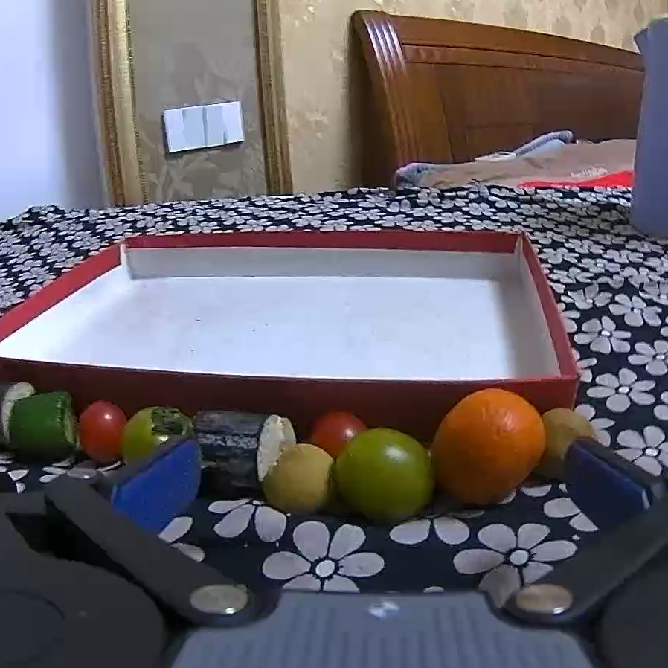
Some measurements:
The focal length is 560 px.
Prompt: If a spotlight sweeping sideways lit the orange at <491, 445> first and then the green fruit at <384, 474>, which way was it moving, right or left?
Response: left

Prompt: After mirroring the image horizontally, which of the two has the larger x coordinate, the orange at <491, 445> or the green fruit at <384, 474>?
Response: the green fruit

